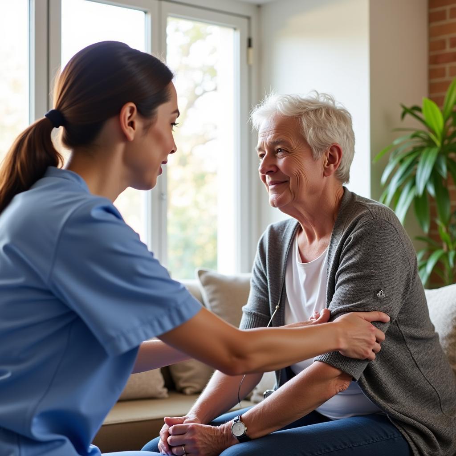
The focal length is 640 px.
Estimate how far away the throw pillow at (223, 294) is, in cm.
306.8
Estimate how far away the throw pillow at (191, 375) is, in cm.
292.6
